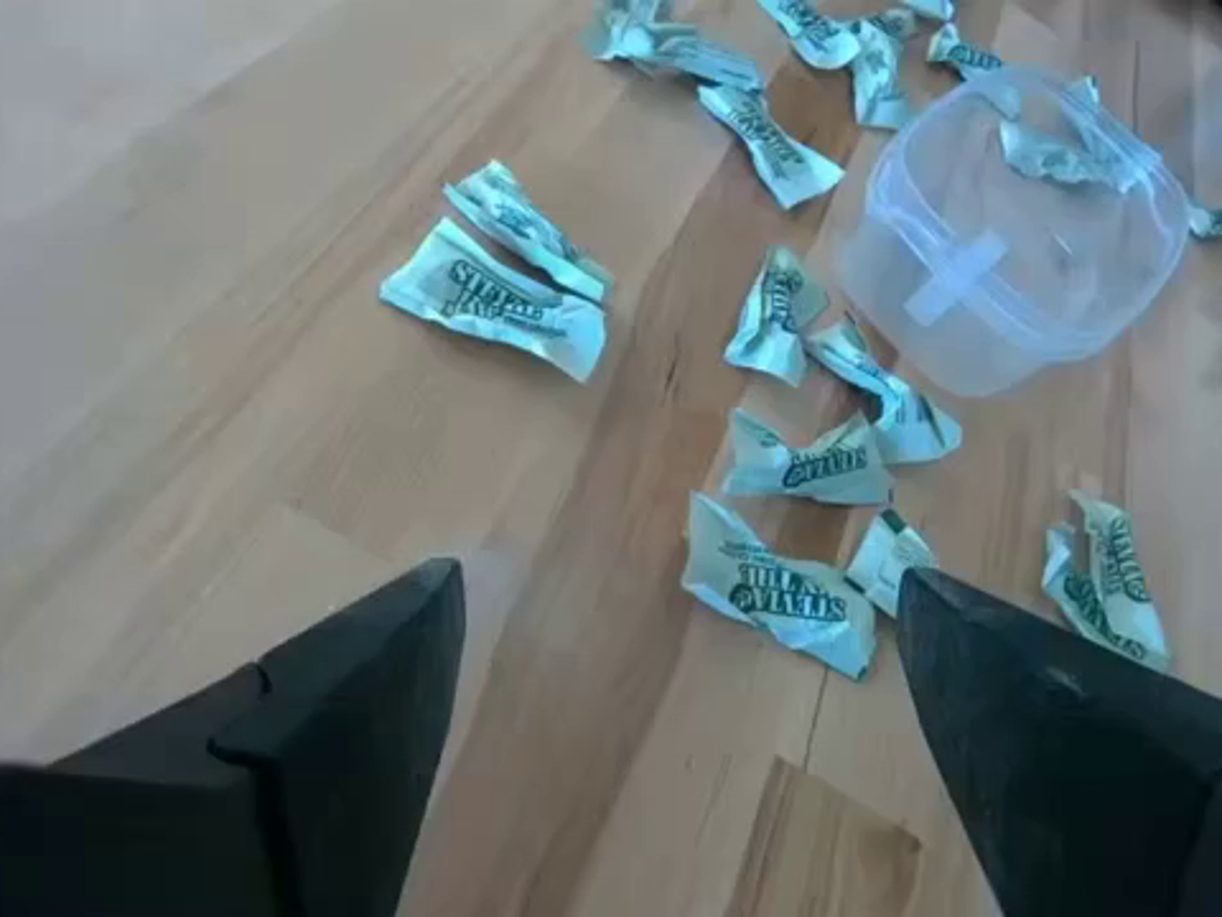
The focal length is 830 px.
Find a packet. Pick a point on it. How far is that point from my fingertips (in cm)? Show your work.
Where the fingertips would meet: at (695, 610), depth ~ 11.0 cm
Packet: at (780, 592), depth ~ 22.0 cm
Ahead = object depth - fingertip depth = 22.0 - 11.0 = 11.0 cm
Right of the fingertips ~ 3.3 cm
Down from the fingertips ~ 1.5 cm
Straight-line distance = sqrt(ahead**2 + right**2 + down**2) = sqrt(11.0**2 + 3.3**2 + 1.5**2) = 11.6 cm
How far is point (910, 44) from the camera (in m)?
0.40
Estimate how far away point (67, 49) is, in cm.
22.7
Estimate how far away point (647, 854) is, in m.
0.18
